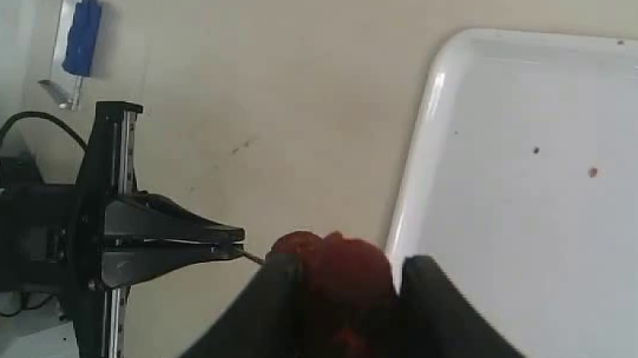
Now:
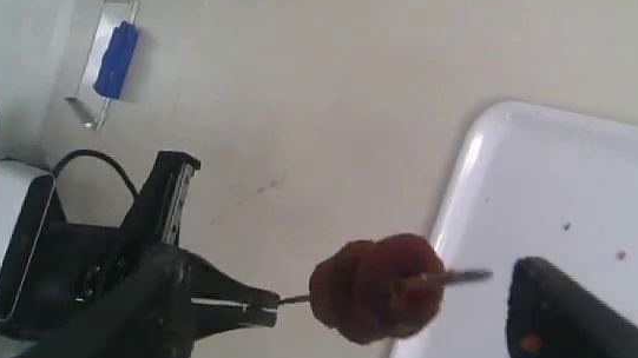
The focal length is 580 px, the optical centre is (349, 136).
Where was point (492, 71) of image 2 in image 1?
[452, 0]
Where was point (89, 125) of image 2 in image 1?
[63, 105]
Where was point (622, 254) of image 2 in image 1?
[593, 171]
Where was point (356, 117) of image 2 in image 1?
[322, 65]
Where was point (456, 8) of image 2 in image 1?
out of view
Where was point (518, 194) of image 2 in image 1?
[486, 124]
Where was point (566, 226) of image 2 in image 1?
[535, 150]
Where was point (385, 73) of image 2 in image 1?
[346, 16]
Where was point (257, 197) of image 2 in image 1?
[232, 159]
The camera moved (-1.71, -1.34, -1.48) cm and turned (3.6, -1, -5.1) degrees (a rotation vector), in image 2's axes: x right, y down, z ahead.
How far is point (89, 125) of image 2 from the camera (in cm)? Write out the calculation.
In image 1: (63, 105)
Lens distortion: small
With the camera's turn undone = (63, 105) rotated by (-3.6, 1, 5.1) degrees = (78, 117)
Parallax in x = 78 - 89 = -11 px
Pixels from centre = 78 - 349 = -271 px
Depth = (focal length * move right - pixels from centre * move ahead) / parallax = (580 * (-1.71) - (-271) * (-1.48)) / (-11) = (-991.8 - 401.08) / (-11) = -1392.88 / (-11) = 126.6 cm
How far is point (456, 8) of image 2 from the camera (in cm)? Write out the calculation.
In image 1: out of view, so can't triangulate
Depth by eye: about 43.4 cm
